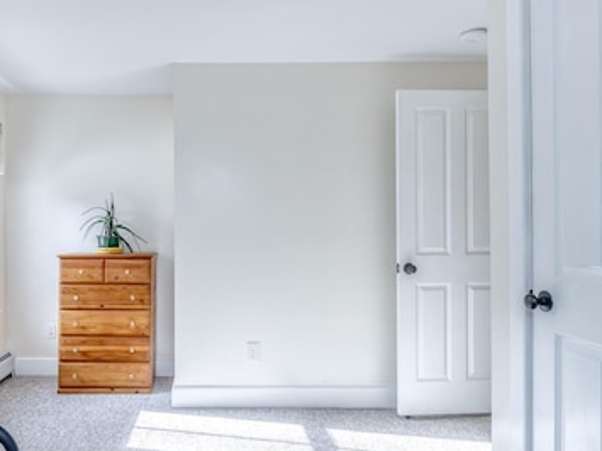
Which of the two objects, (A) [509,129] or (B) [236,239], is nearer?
(A) [509,129]

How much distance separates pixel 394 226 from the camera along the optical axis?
11.9ft

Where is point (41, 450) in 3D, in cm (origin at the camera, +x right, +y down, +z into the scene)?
(-139, 120, 258)

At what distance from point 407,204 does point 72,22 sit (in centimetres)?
223

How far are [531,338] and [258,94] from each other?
7.72 ft

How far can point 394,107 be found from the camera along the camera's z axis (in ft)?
12.1

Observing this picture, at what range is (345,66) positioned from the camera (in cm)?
364

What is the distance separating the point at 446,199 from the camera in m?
3.46

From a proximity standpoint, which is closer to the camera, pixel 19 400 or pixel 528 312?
pixel 528 312

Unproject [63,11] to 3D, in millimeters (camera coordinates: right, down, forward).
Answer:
(-1228, -1103, 2625)

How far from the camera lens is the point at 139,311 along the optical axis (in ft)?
12.1

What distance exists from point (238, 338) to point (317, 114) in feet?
5.28

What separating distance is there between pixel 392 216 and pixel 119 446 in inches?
88.5

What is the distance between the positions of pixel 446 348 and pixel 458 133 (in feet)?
4.48

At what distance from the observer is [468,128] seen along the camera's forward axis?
3.45 metres

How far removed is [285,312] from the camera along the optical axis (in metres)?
3.54

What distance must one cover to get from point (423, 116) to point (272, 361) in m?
1.87

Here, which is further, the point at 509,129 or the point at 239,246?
the point at 239,246

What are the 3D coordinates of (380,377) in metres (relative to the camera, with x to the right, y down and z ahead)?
(0.53, 1.04, 3.59)

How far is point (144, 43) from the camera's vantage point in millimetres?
3121

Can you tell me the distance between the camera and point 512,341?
1968 mm
